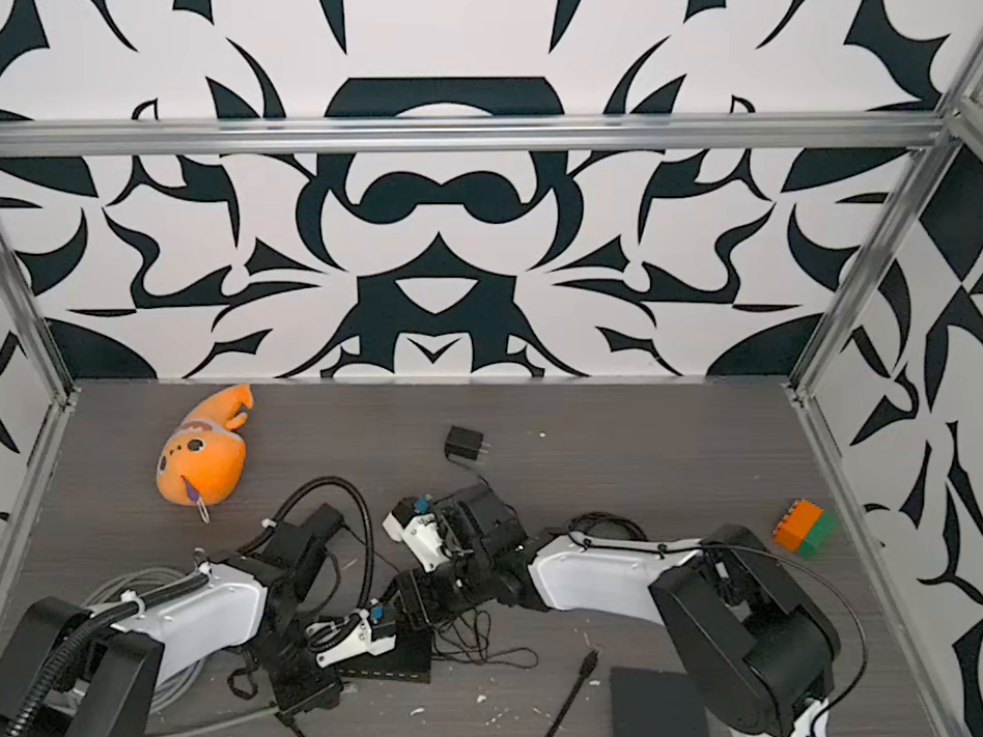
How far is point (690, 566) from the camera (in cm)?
59.7
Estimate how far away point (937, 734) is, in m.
0.90
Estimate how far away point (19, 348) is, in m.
1.18
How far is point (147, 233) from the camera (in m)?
1.08
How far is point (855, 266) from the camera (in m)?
1.12
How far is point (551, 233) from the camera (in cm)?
109.8
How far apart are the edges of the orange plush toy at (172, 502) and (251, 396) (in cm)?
21.5
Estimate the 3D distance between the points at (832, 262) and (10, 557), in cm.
124.2
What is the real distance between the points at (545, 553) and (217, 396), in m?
0.61
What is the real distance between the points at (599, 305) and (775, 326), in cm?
28.3
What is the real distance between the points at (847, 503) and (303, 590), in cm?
84.0
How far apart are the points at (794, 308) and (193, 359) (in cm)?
93.8
